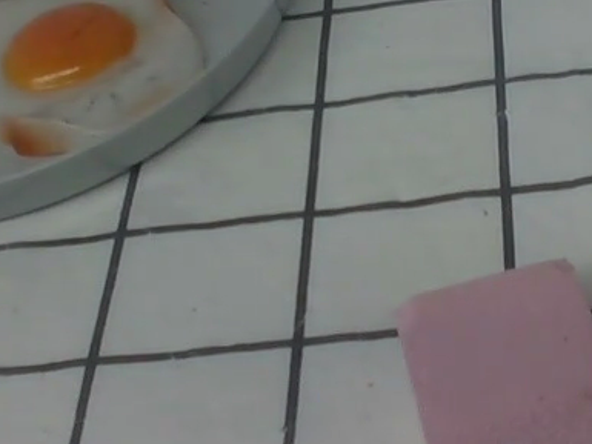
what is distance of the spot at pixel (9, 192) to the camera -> 35.3 cm
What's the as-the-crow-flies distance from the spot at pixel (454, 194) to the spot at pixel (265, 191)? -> 4.9 cm
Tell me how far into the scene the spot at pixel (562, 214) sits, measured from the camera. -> 32.2 cm
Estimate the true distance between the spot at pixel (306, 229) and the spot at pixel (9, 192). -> 7.6 cm
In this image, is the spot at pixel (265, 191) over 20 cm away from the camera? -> yes
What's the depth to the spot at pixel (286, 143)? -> 36.0 cm
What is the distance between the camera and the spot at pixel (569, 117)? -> 34.3 cm
